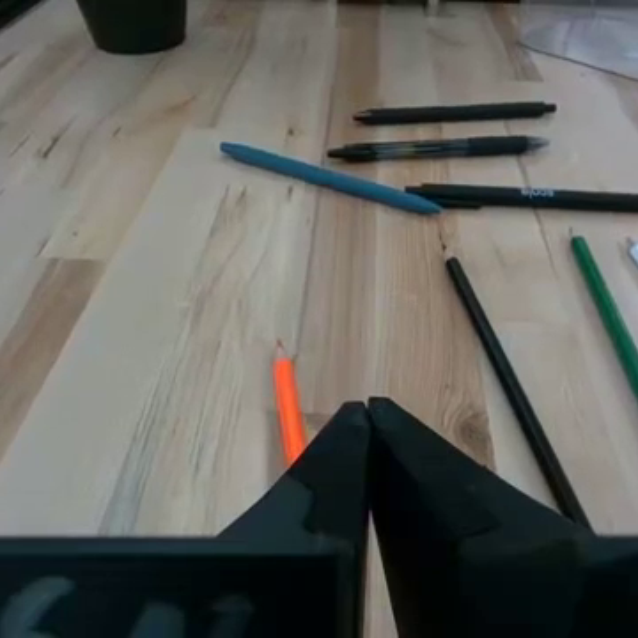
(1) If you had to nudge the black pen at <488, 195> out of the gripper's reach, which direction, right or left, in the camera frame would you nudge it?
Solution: right
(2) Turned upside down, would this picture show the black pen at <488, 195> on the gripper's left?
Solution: yes
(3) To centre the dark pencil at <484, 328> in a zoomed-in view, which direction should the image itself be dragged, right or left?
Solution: left
